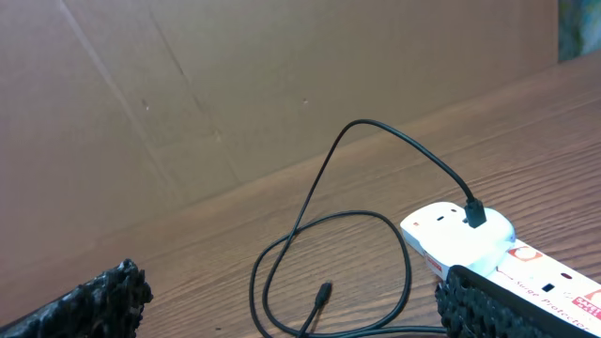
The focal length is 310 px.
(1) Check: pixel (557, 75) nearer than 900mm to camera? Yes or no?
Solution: Yes
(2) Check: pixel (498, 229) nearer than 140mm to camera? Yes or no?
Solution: No
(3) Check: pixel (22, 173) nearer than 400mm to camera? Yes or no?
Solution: No
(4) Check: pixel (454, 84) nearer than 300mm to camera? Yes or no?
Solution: No
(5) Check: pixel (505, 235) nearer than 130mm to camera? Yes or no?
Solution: No
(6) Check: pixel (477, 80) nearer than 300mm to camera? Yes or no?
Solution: No
